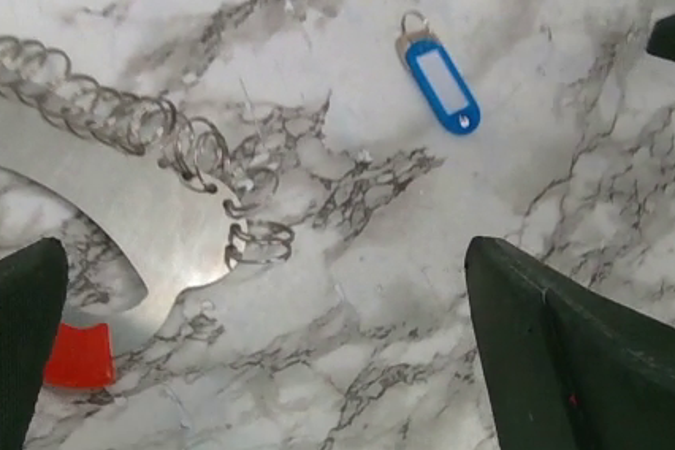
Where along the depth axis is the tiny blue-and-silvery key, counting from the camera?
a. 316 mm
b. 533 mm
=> a
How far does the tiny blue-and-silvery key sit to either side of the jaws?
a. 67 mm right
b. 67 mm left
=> a
